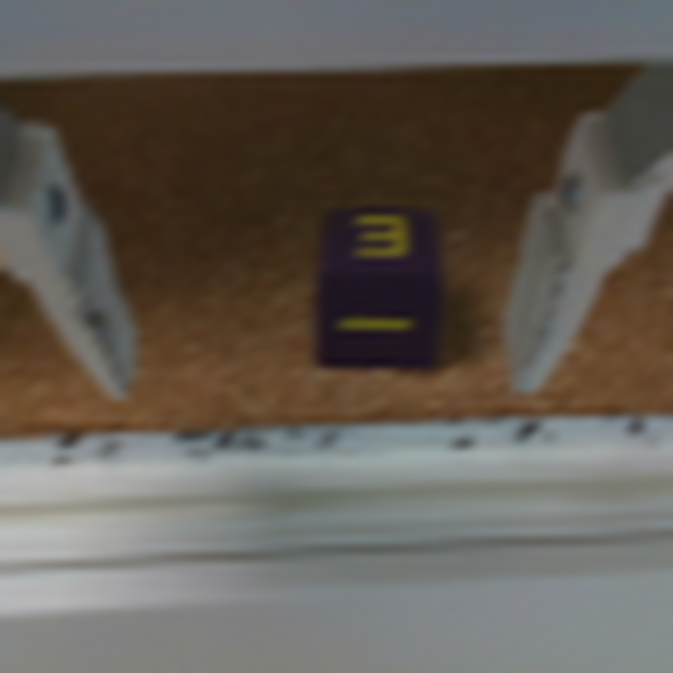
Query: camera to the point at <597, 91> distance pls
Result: 42.7cm.
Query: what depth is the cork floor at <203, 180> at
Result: 33.6cm.
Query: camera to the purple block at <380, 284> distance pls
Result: 22.2cm.
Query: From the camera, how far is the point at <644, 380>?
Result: 23.8cm.
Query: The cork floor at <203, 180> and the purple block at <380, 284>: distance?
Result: 14.0cm.
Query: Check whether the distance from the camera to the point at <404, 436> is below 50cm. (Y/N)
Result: Y.
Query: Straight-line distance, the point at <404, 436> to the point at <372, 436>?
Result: 0.9cm.
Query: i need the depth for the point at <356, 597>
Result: 20.1cm.
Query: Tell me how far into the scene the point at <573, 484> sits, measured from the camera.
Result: 22.4cm.
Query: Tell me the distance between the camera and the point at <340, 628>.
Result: 19.9cm.
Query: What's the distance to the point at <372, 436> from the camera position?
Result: 22.6cm.
